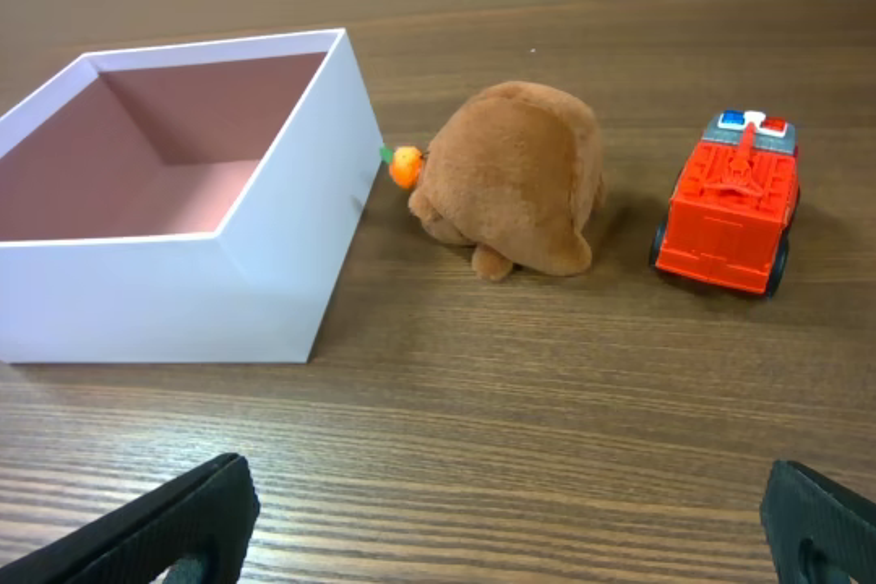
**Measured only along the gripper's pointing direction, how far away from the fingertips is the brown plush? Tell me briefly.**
Approx. 17.9 cm.

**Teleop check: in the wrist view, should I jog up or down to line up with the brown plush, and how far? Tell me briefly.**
0.7 cm up.

